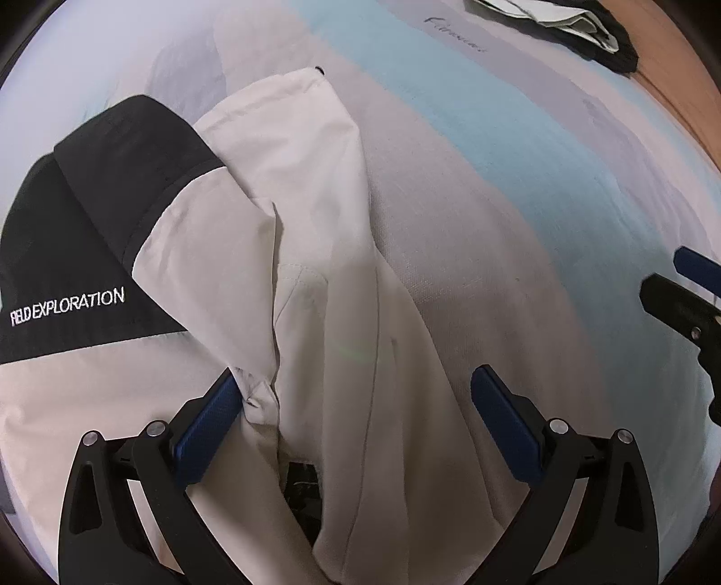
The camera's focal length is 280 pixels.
Checking: how far is the spot at (251,348) from my camera right now? Answer: approx. 10.3 centimeters
How far is the spot at (554,257) from where the picture was taken? Answer: approx. 12.4 centimeters
Can you tell how far the spot at (244,352) is from the camera? Answer: approx. 10.2 centimeters
If I'm looking through this camera, how far away is the spot at (533,305)? Answer: approx. 11.7 centimeters
From where the camera stands, is the spot at (538,278) or the spot at (201,310) closer? Answer: the spot at (201,310)
